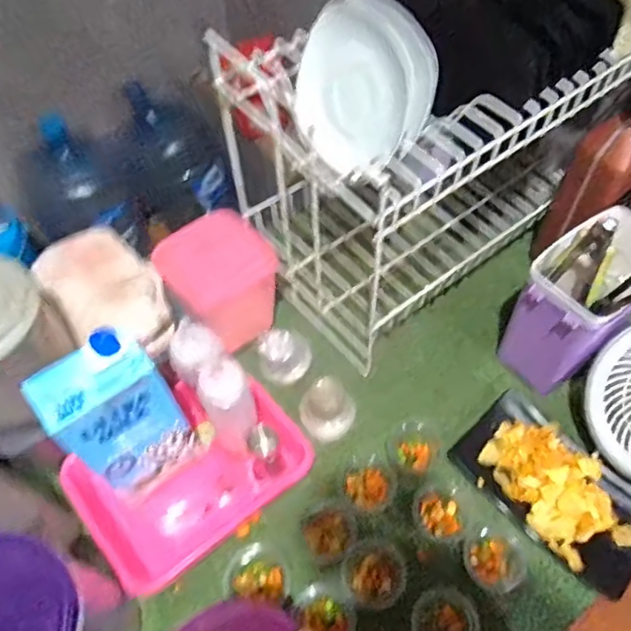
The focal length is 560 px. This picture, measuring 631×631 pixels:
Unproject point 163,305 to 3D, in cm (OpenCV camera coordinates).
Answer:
(-15.6, -1.0, 59.5)

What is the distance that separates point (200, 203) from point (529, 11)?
4.562 ft

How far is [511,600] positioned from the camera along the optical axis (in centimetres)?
53.0

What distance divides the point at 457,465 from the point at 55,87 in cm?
147.2

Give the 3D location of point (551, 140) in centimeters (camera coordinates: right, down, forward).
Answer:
(34.9, -25.7, 81.0)

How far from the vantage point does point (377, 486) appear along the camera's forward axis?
23.14 inches

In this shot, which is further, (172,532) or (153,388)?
(172,532)

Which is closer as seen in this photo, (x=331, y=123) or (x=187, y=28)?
(x=331, y=123)

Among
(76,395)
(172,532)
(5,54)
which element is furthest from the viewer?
(5,54)

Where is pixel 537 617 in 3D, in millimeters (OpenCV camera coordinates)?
(223, 303, 528)

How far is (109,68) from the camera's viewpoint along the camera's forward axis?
157.3 centimetres

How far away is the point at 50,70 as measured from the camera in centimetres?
152.7

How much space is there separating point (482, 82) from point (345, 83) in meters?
0.136

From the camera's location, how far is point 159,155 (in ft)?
5.597

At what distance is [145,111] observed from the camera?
5.405 feet

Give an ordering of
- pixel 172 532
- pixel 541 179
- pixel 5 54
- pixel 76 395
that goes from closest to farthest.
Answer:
pixel 76 395
pixel 172 532
pixel 541 179
pixel 5 54

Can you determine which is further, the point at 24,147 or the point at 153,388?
the point at 24,147

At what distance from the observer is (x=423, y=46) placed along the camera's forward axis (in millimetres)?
476

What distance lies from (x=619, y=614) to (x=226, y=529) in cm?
103.1

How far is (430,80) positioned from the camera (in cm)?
48.6

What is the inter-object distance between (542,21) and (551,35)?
0.016 meters

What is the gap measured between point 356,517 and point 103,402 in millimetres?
268

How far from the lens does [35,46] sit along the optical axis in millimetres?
1489
